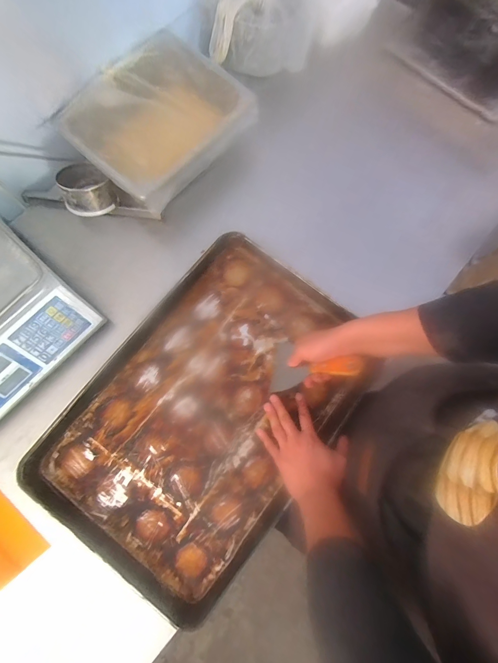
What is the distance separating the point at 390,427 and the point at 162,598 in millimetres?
449

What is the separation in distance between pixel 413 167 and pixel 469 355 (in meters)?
0.834

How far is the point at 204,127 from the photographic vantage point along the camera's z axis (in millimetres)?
634

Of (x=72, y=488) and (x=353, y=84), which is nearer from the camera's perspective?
(x=72, y=488)

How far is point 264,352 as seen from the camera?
60.6 cm

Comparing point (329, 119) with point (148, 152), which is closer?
point (148, 152)

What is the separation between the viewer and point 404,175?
968 millimetres

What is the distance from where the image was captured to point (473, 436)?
0.736 ft

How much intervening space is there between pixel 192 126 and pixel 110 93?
0.161m

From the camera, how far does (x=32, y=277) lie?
1.705ft

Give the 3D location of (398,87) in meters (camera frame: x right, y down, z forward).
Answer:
(0.374, -0.613, 0.755)

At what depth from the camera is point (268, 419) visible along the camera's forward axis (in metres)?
0.585

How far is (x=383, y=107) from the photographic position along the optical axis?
80.6 centimetres

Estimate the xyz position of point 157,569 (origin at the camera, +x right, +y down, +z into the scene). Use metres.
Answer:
(-0.160, 0.415, 0.524)

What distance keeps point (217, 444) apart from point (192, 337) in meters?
0.210

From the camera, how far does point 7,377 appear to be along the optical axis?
20.85 inches

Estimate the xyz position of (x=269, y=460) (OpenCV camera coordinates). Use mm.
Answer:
(38, 243, 567)

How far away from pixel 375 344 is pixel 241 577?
1.357 m

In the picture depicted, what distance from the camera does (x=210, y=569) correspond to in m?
0.543

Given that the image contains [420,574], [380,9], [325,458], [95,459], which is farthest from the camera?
[380,9]

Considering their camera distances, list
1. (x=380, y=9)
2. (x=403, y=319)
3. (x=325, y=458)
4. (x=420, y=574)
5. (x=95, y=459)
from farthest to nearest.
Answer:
(x=380, y=9) > (x=95, y=459) > (x=325, y=458) > (x=403, y=319) > (x=420, y=574)

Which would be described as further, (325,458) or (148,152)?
(148,152)

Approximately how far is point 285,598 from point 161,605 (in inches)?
47.10
